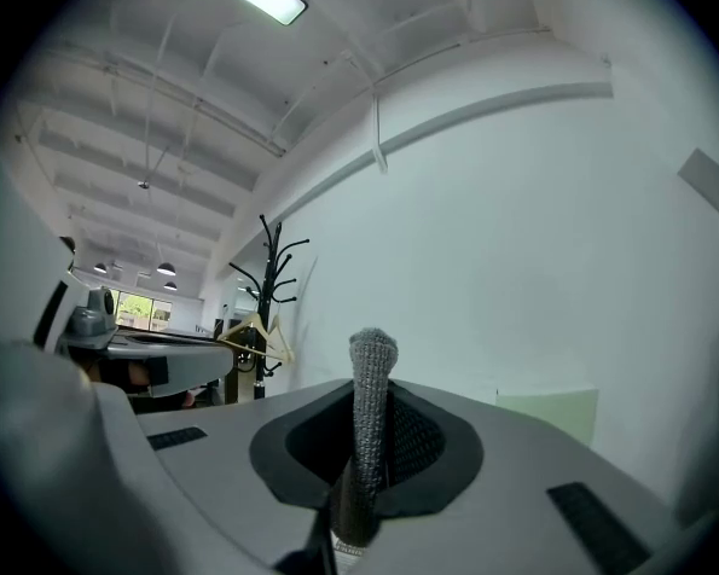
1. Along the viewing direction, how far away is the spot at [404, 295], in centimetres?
62 centimetres.
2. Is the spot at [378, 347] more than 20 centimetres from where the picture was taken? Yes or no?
No.
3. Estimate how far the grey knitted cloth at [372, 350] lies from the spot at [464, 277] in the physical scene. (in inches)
20 inches.
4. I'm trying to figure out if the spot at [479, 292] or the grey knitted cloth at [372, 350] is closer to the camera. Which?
The grey knitted cloth at [372, 350].
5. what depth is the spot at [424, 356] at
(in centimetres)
52 centimetres.
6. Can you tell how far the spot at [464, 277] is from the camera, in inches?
20 inches.
